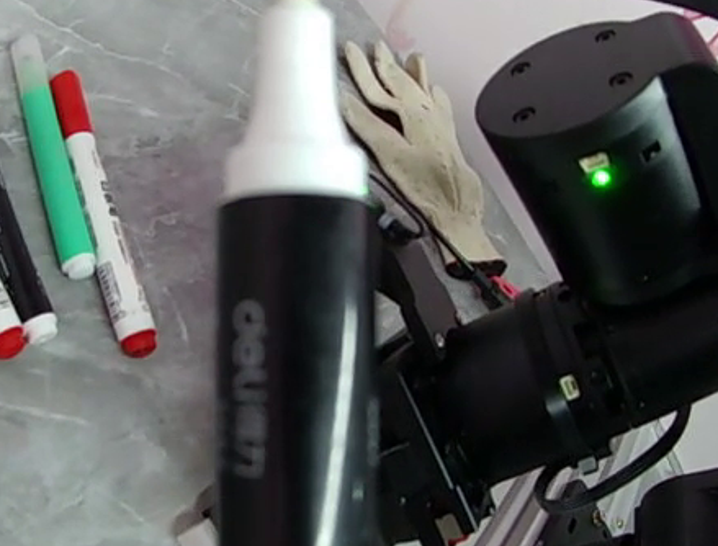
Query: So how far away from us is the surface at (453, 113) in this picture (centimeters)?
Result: approx. 62.9 centimeters
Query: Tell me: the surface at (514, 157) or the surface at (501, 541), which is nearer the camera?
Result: the surface at (514, 157)
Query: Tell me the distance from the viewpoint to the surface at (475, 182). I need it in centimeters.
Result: approx. 53.6 centimeters
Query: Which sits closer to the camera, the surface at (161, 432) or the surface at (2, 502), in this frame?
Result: the surface at (2, 502)
